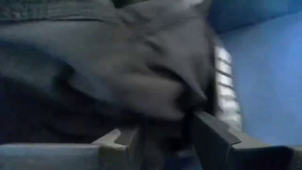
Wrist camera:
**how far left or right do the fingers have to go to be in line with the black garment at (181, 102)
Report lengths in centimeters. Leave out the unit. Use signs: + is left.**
-0.8

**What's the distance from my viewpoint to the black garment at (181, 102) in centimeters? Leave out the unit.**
9.2

